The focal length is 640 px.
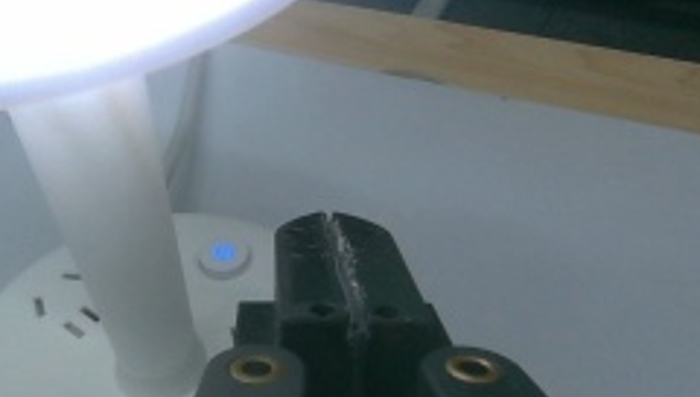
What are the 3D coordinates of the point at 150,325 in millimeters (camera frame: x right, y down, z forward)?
(-44, 28, 134)

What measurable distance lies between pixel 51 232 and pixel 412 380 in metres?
0.193

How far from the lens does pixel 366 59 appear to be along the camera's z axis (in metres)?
0.364

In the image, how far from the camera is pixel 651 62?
38.2cm

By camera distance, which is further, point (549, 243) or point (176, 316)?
point (549, 243)

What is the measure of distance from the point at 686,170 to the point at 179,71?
230 mm

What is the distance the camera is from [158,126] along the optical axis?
0.919 ft

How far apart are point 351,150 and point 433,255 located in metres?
0.065

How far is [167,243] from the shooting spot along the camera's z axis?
12.4cm

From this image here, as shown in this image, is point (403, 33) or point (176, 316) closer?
point (176, 316)

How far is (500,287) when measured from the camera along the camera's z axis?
0.227 m

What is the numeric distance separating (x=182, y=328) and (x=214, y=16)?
9.7 centimetres

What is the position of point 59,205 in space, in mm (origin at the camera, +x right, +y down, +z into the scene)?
(-52, 1, 108)

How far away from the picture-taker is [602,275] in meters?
0.235

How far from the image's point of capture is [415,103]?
30.5 cm

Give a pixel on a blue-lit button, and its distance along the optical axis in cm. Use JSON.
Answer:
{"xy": [226, 255], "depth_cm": 18.7}

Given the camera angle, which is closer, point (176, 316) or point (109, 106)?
point (109, 106)

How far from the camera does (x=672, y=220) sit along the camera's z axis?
25.8 centimetres
